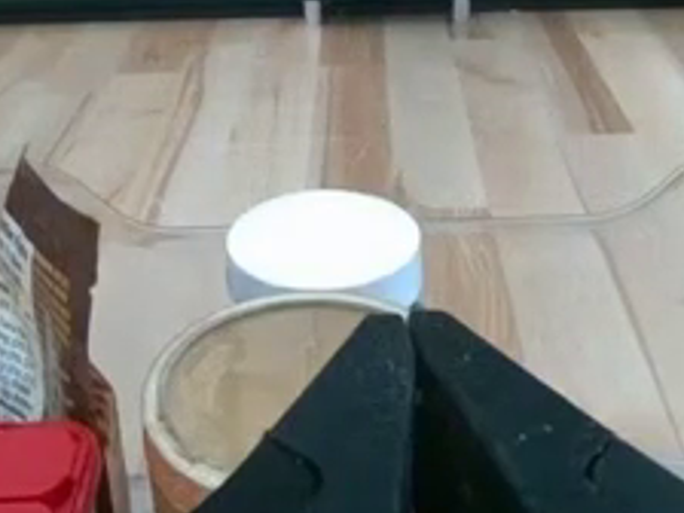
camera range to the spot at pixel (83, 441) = 21 centimeters.
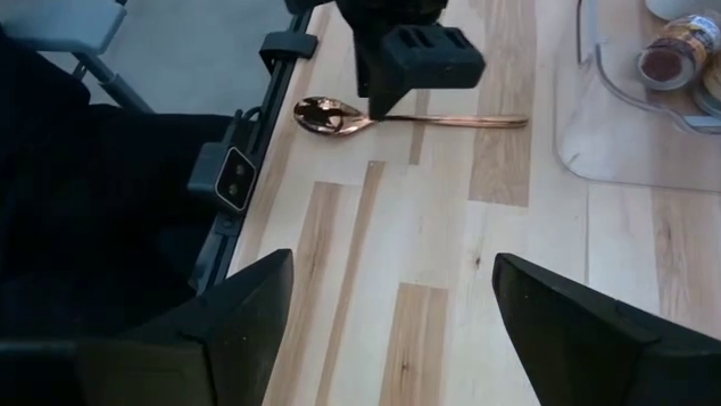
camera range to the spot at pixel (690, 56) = 27 centimeters.
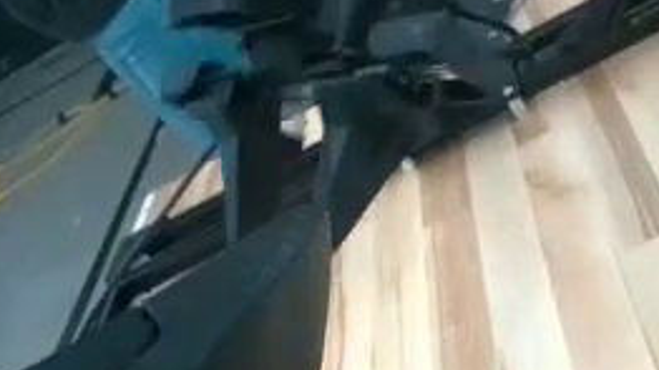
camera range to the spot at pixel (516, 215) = 59 centimeters.
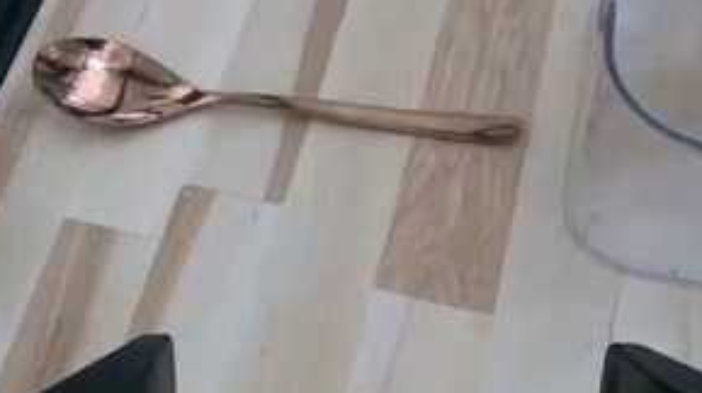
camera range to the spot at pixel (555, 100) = 34 centimeters.
